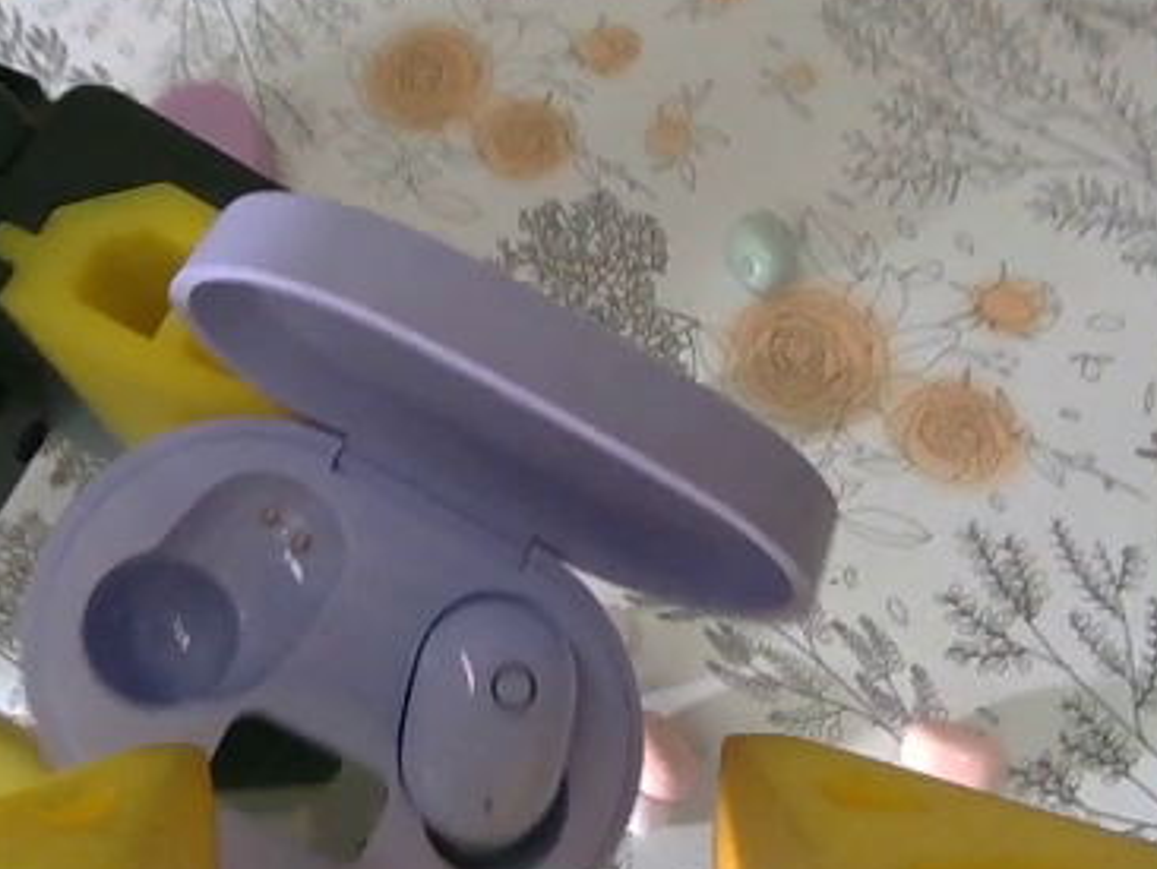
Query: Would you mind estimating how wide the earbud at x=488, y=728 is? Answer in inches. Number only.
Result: 0.6
